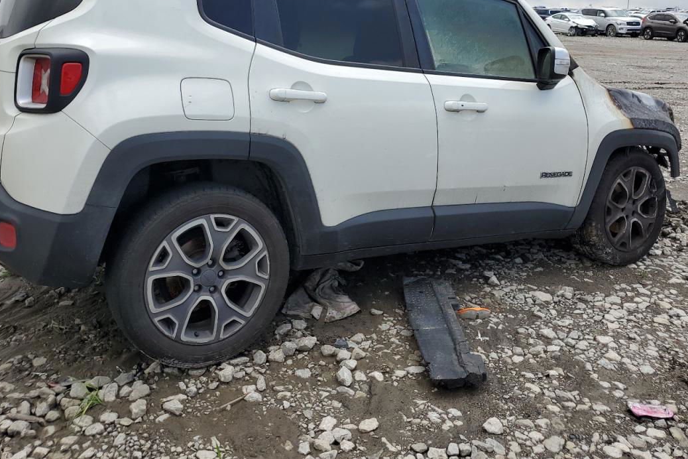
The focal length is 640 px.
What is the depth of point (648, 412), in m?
2.74
